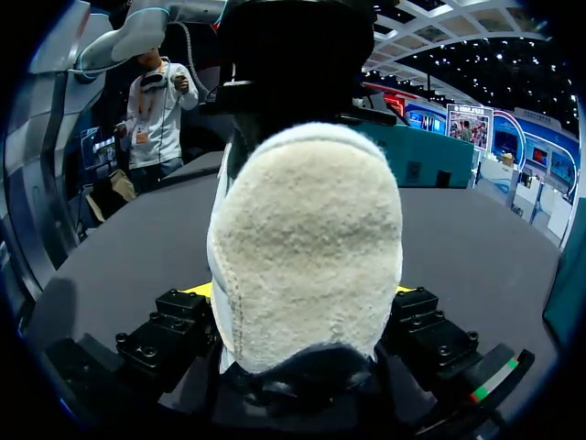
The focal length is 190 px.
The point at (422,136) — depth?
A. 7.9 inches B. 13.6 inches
B. 13.6 inches
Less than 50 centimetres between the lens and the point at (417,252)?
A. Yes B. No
A. Yes
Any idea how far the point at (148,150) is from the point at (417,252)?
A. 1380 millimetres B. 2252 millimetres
A. 1380 millimetres
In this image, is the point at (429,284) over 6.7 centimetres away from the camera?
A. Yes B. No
A. Yes
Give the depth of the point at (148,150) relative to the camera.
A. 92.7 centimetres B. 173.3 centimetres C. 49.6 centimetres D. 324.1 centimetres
A. 92.7 centimetres
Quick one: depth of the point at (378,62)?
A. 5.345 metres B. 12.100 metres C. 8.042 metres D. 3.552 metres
D. 3.552 metres
